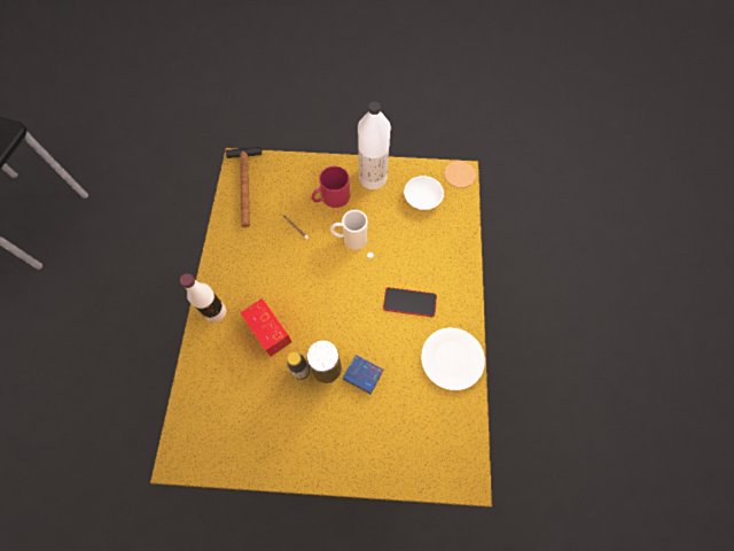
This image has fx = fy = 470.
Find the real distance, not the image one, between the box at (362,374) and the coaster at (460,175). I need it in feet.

2.3 feet

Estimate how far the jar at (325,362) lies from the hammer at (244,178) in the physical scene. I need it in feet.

2.2 feet

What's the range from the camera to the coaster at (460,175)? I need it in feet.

4.9 feet

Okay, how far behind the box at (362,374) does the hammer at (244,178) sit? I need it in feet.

0.8 feet

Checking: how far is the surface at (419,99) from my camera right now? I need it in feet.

8.0 feet

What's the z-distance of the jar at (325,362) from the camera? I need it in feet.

3.6 feet

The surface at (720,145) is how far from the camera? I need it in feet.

7.6 feet

